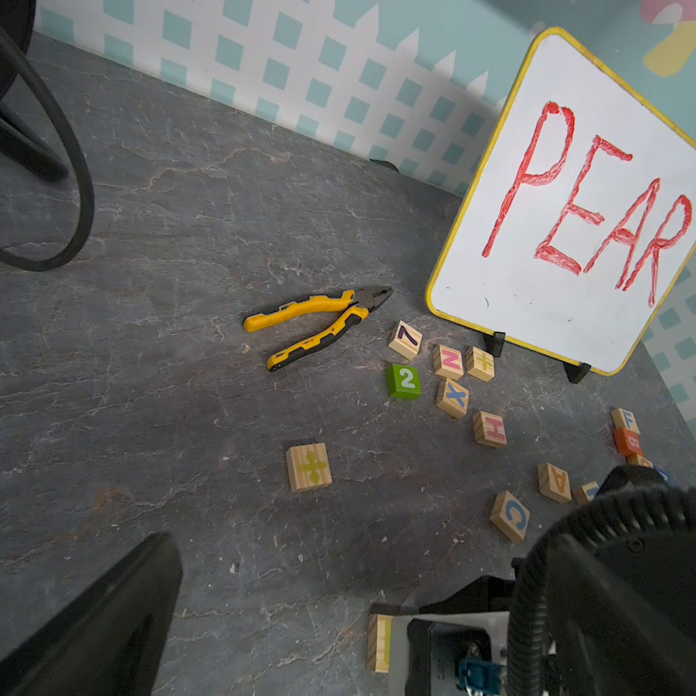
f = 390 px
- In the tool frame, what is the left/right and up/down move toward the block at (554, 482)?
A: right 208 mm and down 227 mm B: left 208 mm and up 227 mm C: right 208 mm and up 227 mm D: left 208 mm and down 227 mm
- A: right 208 mm and down 227 mm
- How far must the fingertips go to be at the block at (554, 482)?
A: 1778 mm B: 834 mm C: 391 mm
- C: 391 mm
